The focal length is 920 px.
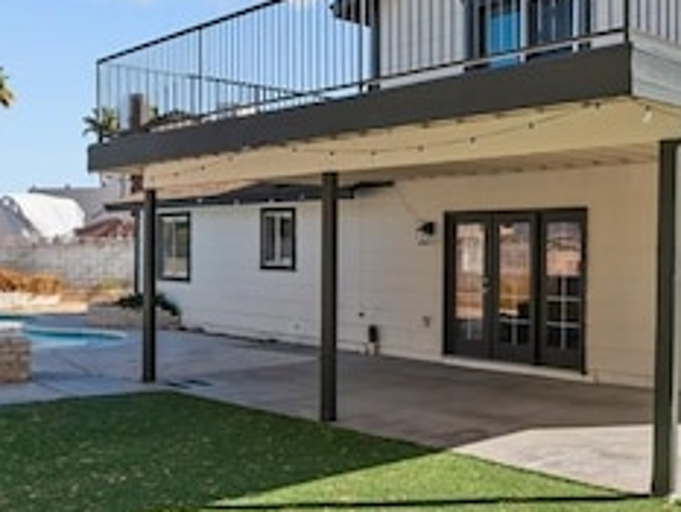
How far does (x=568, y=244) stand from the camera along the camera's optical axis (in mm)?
11955

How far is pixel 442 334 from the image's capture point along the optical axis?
13853 millimetres

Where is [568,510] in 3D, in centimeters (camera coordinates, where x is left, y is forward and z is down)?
(-156, 605, 174)

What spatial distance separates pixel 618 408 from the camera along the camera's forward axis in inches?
382

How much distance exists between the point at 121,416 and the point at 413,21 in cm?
764

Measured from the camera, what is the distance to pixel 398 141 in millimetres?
8809

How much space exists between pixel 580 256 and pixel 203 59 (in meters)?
5.25

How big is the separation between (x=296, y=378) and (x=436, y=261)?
296 centimetres

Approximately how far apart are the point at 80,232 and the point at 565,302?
1304 inches

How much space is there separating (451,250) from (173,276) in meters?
8.55

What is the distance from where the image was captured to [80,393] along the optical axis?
11582mm

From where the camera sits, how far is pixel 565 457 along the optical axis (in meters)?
7.55

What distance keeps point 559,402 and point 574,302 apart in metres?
2.15

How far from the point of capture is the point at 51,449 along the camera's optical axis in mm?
8541

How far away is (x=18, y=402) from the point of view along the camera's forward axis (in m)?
11.0

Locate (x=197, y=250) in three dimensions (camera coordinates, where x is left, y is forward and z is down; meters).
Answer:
(2.78, 19.76, -0.12)

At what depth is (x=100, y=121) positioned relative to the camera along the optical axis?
12937mm

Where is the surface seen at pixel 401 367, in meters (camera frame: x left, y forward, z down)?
(-0.95, 13.46, 1.62)

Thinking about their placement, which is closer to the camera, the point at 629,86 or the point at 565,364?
the point at 629,86
